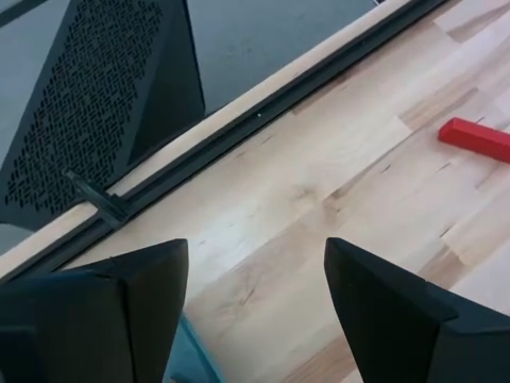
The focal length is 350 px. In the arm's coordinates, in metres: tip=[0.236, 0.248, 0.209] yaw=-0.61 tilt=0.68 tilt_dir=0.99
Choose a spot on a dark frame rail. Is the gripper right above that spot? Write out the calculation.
Dark frame rail: at (232, 139)
Going straight down, the gripper lands at: (243, 293)
Gap right in the picture ~ -0.009 m
Gap up in the picture ~ 0.146 m
Picture right, in the arm's axes = (cos(yaw), sin(yaw)) = (cos(-0.61), sin(-0.61)) = (0.820, -0.573)
Picture up, in the arm's axes = (-sin(yaw), cos(yaw)) = (0.573, 0.820)
Move = gap right * picture right + gap up * picture up = -0.009 * (0.820, -0.573) + 0.146 * (0.573, 0.820) = (0.076, 0.125) m
Target = tip + move = (0.236, 0.248) + (0.076, 0.125) = (0.312, 0.373) m
Length of the move = sqrt(0.076**2 + 0.125**2) = 0.146 m
Lined up (within 0.02 m)? 0.146 >= 0.02, so no
